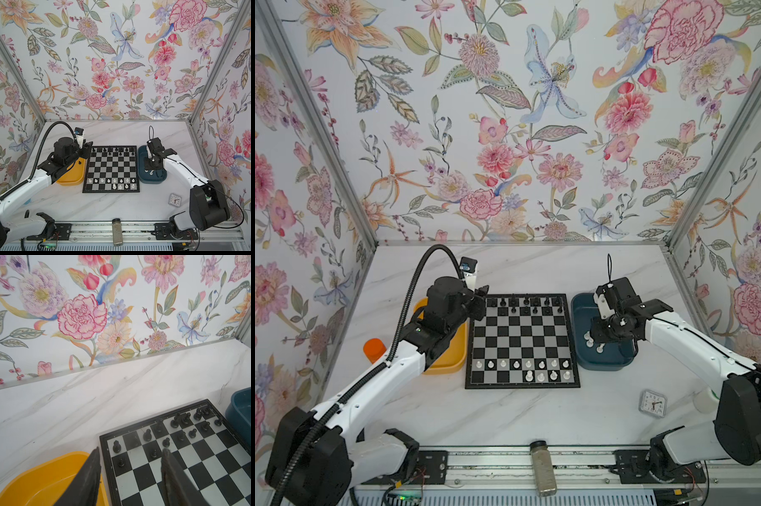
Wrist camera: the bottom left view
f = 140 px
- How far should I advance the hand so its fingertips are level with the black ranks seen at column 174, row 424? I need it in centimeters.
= 19.9
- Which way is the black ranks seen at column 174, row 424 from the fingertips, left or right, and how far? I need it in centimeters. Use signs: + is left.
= -11.1
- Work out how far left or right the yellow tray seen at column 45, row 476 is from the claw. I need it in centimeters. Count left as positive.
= 15.6
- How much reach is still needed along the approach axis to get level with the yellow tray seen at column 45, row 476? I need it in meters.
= 0.096
